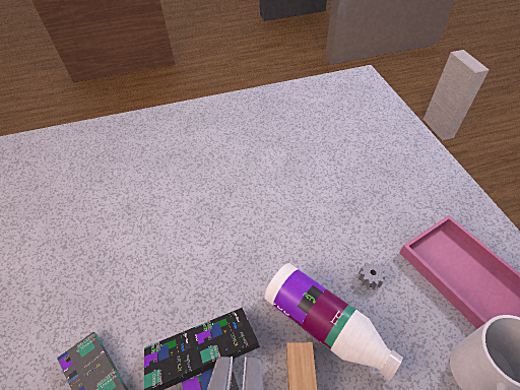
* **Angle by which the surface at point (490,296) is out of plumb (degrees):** 90 deg
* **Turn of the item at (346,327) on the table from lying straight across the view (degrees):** 40 deg
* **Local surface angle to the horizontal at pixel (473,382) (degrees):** 90 deg
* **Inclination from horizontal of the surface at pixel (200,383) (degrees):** 0 deg
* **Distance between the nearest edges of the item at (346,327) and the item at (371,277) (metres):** 0.051 m
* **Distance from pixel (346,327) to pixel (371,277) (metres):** 0.102 m
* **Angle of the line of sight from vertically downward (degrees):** 39 deg
